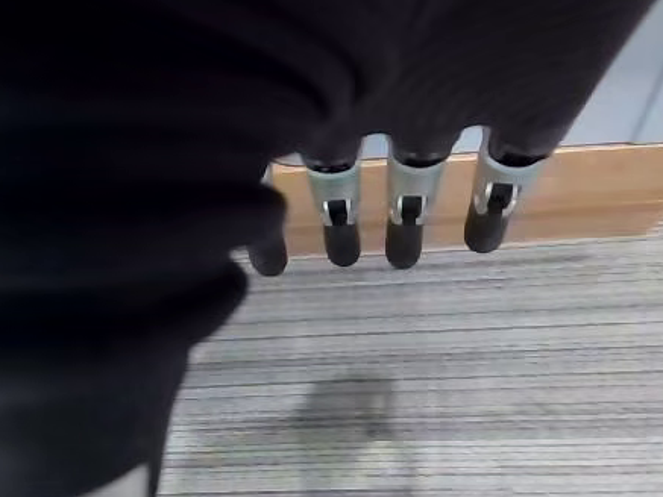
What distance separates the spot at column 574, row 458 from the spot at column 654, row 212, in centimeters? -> 28.9
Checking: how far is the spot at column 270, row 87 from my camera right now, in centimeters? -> 6.4
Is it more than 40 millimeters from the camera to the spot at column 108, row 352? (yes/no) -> Yes.
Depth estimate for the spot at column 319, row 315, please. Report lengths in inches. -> 22.4
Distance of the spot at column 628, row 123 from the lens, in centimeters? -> 42.4
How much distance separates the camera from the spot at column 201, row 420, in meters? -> 0.531
